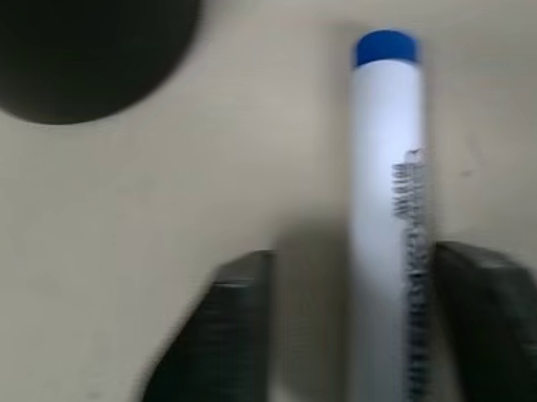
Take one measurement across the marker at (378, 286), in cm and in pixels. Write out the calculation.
Real size ≈ 1.3 cm
Opposite edges: (351, 287), (425, 285)
Apparent size = √((425 − 351)² + (287 − 285)²) = 74 px
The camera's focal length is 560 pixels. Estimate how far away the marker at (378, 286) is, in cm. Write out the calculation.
Distance from the camera = focal length × real size / apparent size = 560 × 1.3 / 74 = 9.8 cm
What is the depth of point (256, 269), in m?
0.091
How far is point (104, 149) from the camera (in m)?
0.125
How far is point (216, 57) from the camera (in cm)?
12.8
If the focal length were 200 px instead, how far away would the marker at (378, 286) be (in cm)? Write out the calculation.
Distance from the camera = focal length × real size / apparent size = 200 × 1.3 / 74 = 3.5 cm
